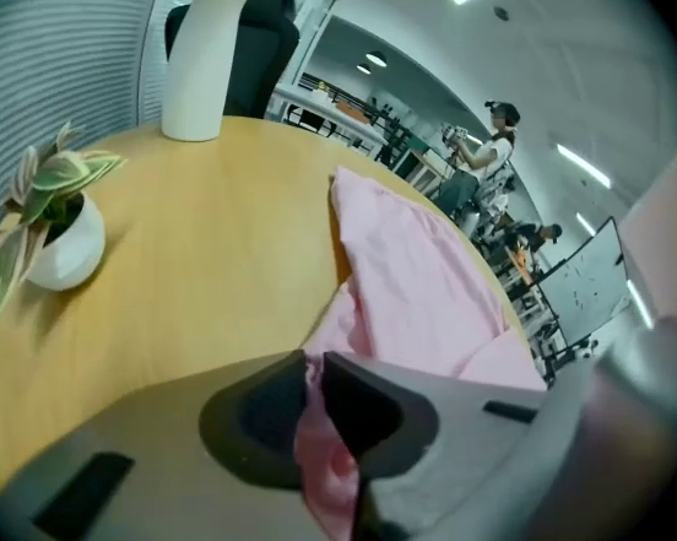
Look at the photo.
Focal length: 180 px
Query: Guess how far the point at (x=287, y=339) is from the lens. Reply in plain English.
Result: I'd estimate 11 cm.
Query: Guess how far the point at (x=190, y=205) is from the lens. Reply in plain English.
Result: I'd estimate 13 cm.
Query: Guess how far the point at (x=161, y=301) is from the lens. Reply in plain English.
Result: I'd estimate 8 cm.
